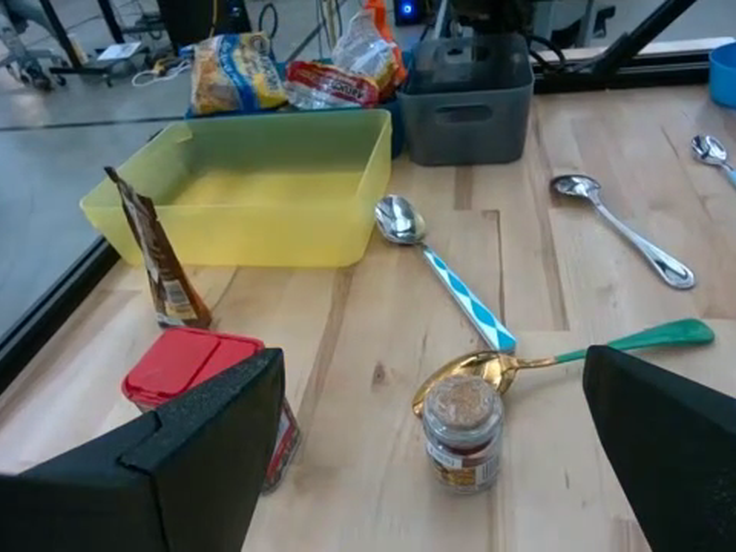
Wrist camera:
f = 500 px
To set a block down between the small brown-filled jar at <463, 405> and the brown sachet at <180, 307> in the image, which side of the small brown-filled jar at <463, 405> should it go on, right or left?
Answer:
left
If the arm on the image's right takes whichever of the two is further right, which does it take, the red-lidded jar at <190, 353> or the small brown-filled jar at <463, 405>?
Answer:
the small brown-filled jar
Scanning this photo from bottom to top, which of the brown sachet at <180, 307> or the small brown-filled jar at <463, 405> do you reach last?
Answer:
the brown sachet
If something moved straight from the lens to each object at the same pace, which trip, to the brown sachet at <180, 307> or the small brown-filled jar at <463, 405>, would be quicker?
Answer:
the small brown-filled jar
Suppose a lens blur is added that grows stronger with distance from the camera. Which of the brown sachet at <180, 307> or the small brown-filled jar at <463, 405> would be more blurred?
Answer:
the brown sachet
Pulling the red-lidded jar at <190, 353> toward the side edge of the photo it's farthest from: right or left?
Answer:
right
